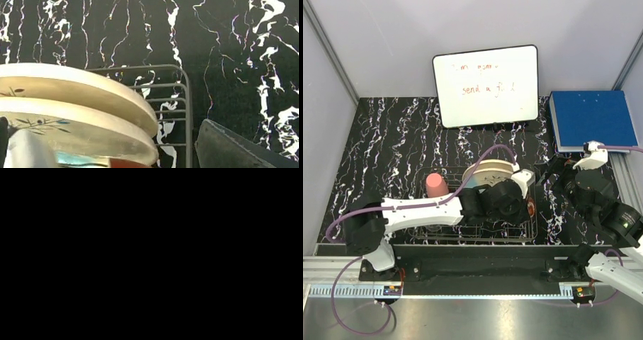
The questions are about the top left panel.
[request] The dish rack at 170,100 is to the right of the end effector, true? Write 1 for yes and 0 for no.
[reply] 1
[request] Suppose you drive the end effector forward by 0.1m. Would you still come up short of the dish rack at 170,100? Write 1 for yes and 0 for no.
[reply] 1
